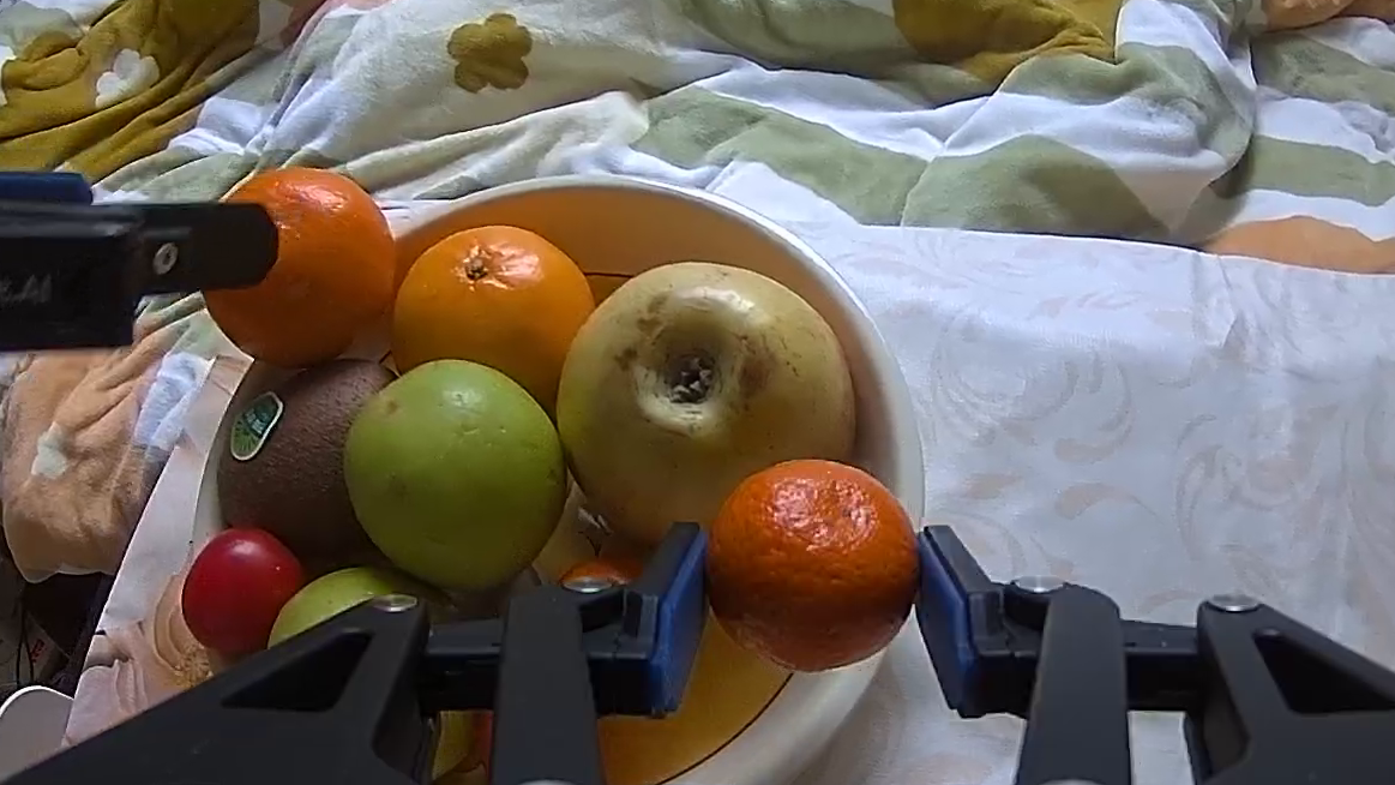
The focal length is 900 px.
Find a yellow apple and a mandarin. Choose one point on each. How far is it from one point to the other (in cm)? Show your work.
Yellow apple: at (705, 395), depth: about 18.9 cm
Mandarin: at (813, 563), depth: about 12.4 cm
Offset in the image plane: about 2.9 cm
Depth offset = 18.9 - 12.4 = 6.5 cm
Straight-line distance = sqrt(offset in the image plane^2 + depth offset^2) = sqrt(2.9^2 + 6.5^2) = 7.1 cm
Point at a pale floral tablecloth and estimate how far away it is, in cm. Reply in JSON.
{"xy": [1335, 461], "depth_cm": 23.1}
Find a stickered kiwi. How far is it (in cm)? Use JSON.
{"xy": [298, 437], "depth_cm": 19.7}
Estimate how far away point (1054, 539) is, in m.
0.23
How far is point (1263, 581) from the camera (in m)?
0.21
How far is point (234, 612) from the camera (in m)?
0.17
